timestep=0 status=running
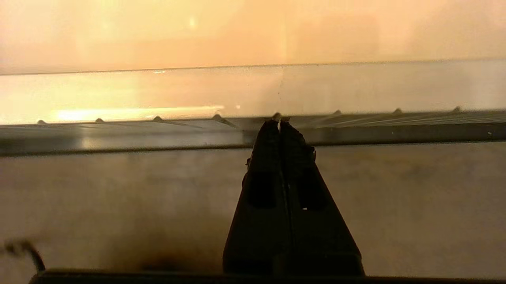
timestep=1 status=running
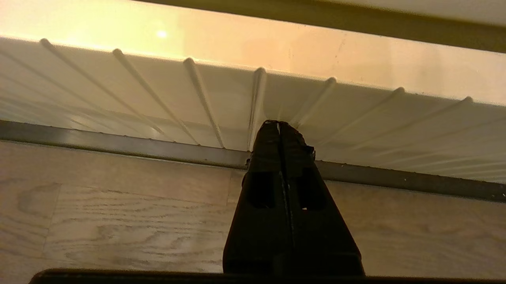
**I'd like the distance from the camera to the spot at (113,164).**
Around 18.8 inches.

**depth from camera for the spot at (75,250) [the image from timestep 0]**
Around 20.3 inches.

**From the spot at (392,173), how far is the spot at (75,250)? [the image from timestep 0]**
Around 26.0 inches.

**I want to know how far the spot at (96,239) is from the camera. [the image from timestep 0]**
Around 20.3 inches.

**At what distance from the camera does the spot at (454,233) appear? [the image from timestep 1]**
Around 19.0 inches.

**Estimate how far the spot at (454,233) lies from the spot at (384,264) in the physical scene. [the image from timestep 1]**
Around 6.2 inches.

